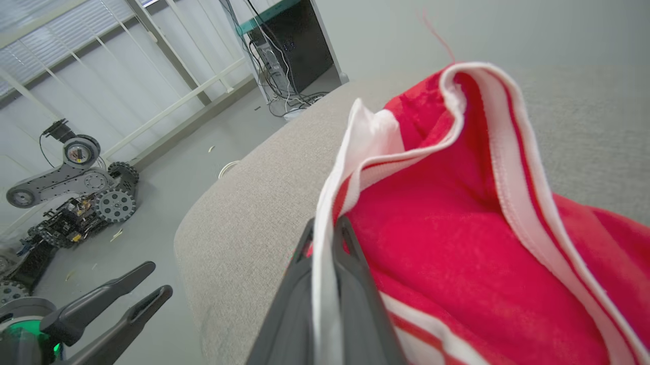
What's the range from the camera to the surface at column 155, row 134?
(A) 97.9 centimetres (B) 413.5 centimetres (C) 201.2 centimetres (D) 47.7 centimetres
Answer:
C
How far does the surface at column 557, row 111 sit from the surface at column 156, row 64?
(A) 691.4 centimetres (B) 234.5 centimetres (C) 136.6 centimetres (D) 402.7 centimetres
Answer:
B
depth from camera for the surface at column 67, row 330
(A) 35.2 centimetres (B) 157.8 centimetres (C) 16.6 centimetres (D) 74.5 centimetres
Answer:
C
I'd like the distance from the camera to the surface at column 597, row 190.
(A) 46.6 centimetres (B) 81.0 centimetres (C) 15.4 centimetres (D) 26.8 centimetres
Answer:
C
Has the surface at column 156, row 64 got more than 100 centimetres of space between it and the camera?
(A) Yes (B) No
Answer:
A
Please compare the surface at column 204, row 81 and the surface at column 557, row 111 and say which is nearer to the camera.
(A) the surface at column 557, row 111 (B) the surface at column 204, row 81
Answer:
A
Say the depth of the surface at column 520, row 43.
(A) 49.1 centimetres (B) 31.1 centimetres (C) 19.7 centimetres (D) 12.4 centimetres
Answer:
A
